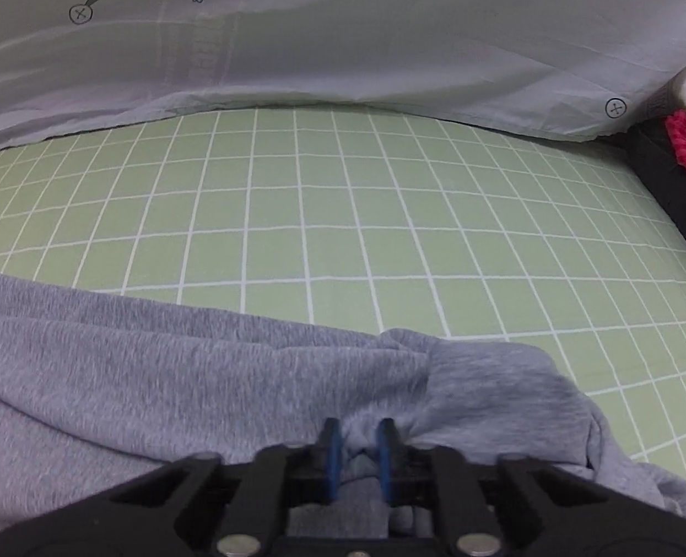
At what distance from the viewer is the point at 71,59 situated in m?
0.317

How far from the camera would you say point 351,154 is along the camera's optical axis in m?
0.345

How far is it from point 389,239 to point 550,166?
0.245 metres

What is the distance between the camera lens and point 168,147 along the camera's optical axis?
33.1 cm

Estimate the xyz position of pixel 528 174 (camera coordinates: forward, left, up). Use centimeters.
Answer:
(36.9, -18.2, 10.8)

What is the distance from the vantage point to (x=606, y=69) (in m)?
0.347

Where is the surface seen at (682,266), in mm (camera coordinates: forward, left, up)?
(319, -353, 24)

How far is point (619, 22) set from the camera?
12.00 inches

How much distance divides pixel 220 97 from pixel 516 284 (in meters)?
0.327

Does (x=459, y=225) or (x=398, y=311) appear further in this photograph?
(x=459, y=225)

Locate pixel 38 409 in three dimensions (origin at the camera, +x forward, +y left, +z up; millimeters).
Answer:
(137, 136, -52)

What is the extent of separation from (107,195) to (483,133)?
14.79 inches

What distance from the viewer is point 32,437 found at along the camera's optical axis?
133 mm

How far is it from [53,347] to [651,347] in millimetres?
379

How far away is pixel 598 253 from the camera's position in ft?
0.994

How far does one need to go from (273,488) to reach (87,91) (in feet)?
1.518

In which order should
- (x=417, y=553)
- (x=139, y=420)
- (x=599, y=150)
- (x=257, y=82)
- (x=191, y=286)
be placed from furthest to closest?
(x=599, y=150) → (x=257, y=82) → (x=191, y=286) → (x=139, y=420) → (x=417, y=553)

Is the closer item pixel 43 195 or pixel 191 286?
pixel 191 286

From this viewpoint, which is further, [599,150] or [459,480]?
[599,150]

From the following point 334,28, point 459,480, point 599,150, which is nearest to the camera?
point 459,480

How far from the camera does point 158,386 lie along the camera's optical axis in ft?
0.500

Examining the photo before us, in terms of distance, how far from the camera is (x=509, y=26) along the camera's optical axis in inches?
13.39

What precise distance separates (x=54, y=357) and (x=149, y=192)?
0.167 m
